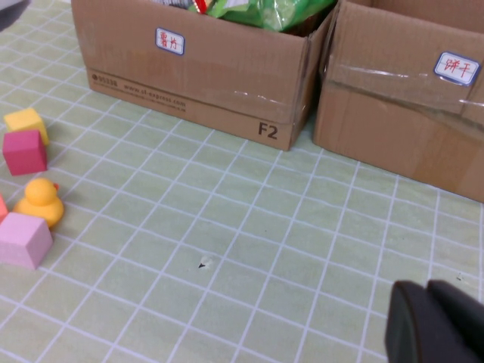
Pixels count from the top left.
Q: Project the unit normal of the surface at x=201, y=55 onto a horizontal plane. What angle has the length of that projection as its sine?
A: about 88°
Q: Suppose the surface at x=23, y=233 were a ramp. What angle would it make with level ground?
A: about 4°
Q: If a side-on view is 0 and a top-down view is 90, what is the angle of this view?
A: about 42°
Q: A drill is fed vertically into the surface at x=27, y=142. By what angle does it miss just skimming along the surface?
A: about 85°
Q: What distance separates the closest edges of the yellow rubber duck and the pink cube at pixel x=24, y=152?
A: about 6.1 centimeters
